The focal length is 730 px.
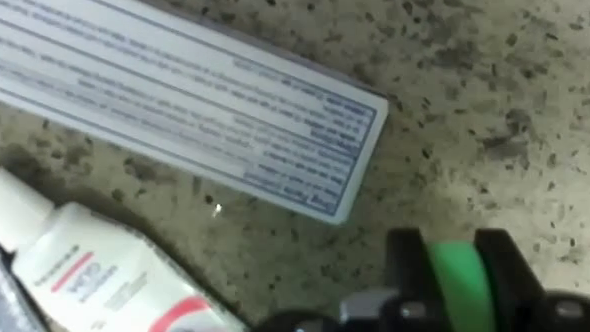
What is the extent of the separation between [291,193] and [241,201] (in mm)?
34

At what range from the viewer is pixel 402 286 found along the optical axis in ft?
0.460

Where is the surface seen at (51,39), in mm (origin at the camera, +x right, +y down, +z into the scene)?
(-56, -29, 173)

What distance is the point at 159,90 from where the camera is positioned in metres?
0.176

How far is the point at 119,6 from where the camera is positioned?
0.172 m

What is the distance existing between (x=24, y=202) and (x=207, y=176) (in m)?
0.054

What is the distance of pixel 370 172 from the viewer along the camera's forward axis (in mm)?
212

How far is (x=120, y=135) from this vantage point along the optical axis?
6.99 inches

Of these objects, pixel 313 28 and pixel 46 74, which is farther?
pixel 313 28

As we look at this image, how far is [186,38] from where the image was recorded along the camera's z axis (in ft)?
0.571

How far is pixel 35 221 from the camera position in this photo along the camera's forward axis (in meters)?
0.197

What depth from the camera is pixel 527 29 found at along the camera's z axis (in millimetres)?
205

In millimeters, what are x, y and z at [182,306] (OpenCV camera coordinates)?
(-33, 41, 212)

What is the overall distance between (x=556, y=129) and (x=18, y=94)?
145 millimetres

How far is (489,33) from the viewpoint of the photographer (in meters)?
0.205

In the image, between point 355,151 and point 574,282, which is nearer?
point 355,151

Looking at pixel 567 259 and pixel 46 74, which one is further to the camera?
pixel 567 259

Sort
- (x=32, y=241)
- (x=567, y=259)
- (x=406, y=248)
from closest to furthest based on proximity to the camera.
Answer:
(x=406, y=248) < (x=32, y=241) < (x=567, y=259)

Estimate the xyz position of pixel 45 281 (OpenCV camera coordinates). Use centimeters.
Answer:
(-6.7, 3.1, 19.9)

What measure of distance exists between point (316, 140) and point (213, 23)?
0.122ft

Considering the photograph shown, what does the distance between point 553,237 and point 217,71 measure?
0.368 feet

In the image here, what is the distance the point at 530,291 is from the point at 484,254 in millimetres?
21

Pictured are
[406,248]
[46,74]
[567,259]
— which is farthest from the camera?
[567,259]
